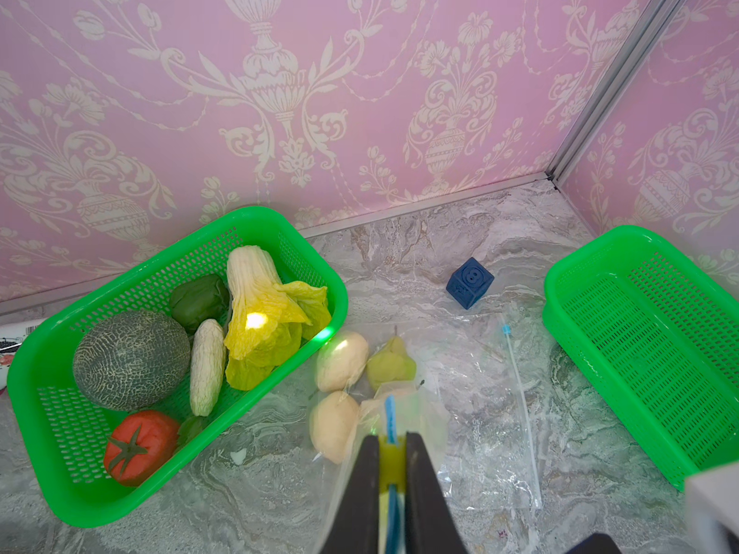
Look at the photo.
For the log: distance between the yellow-green pear at [390, 367] and the green basket at [30, 423], in m?
=> About 0.416 m.
Depth estimate for the green basket at [30, 423], please. (in m)
=> About 0.383 m.
Estimate the camera's range to the yellow slider at [390, 459]. (in m)
=> About 0.089 m.
The surface at [212, 185] is how far from the camera, in m?
=> About 0.508 m.
What's the depth to the yellow-green pear at [390, 367], in m?
=> About 0.442 m.
